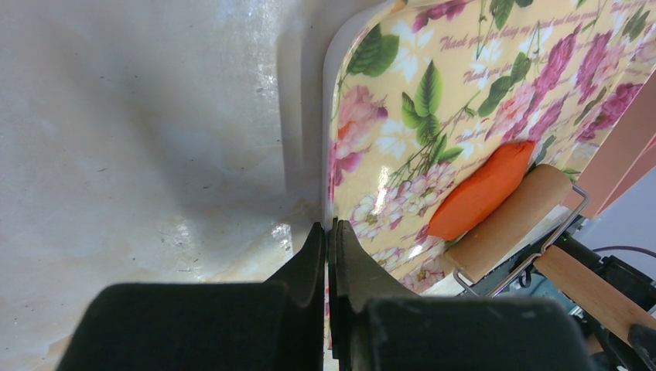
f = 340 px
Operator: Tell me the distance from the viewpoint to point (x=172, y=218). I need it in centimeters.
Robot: 10.8 centimeters
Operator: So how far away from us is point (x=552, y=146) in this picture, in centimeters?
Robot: 28.8 centimeters
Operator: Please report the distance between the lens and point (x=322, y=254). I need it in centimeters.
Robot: 10.6 centimeters
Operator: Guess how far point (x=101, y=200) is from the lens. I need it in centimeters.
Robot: 9.1 centimeters
